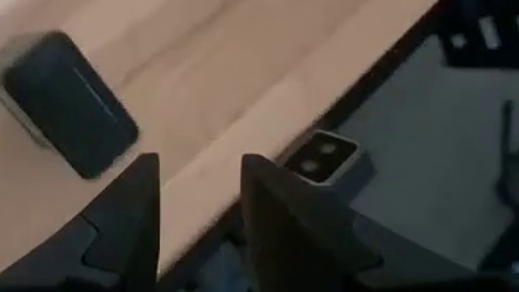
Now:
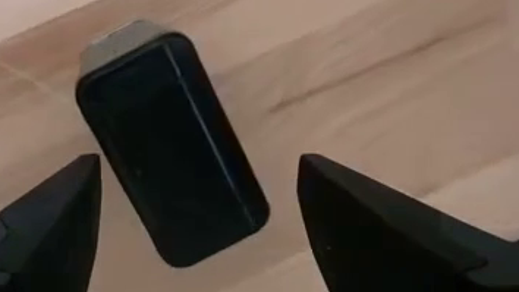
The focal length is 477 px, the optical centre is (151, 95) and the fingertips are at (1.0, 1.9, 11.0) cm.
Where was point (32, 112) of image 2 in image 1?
out of view
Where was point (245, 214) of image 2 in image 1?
[127, 137]
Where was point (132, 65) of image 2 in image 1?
[34, 56]
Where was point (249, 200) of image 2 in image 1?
[127, 128]
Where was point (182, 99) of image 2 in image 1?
[72, 73]
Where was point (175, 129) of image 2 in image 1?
[73, 92]
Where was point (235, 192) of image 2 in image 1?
[119, 126]
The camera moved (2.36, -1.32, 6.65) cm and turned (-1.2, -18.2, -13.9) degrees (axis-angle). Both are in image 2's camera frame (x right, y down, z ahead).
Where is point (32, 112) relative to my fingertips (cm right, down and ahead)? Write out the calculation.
Same point in image 1: out of view, so can't triangulate
Estimated depth ≈ 19.1 cm
Right of the camera = (x - centre x) · depth / focal length = (32 - 151) · 19.1 / 477 = -4.8 cm
Down from the camera = (y - centre y) · depth / focal length = (112 - 95) · 19.1 / 477 = 0.7 cm
Offset = (right, down, depth) - fingertips = (-4.8, 0.7, 19.1) - (1.0, 1.9, 11.0) = (-5.8, -1.2, 8.1) cm
Between the fingers? no
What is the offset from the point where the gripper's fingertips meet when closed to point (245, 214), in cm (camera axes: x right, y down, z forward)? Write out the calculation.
Same point in image 1: (127, 137)
Lens distortion: small
Corrected for the turn = (127, 137) rotated by (1.2, 18.2, 13.9) degrees = (271, 140)
Disparity in y = 140 - 214 = -74 px
Pixels from centre = 140 - 95 = 45 px
Depth = (focal length · move down - pixels from centre · move ahead) / disparity = (477 · (-1.32) - 45 · 6.65) / (-74) = (-629.64 - 299.25) / (-74) = -928.89 / (-74) = 12.6 cm
Right of the camera = (x - centre x) · depth / focal length = (245 - 151) · 12.6 / 477 = 2.5 cm
Down from the camera = (y - centre y) · depth / focal length = (214 - 95) · 12.6 / 477 = 3.1 cm
Offset = (right, down, depth) - fingertips = (2.5, 3.1, 12.6) - (1.0, 1.9, 11.0) = (1.5, 1.2, 1.6) cm
Between the fingers? maybe
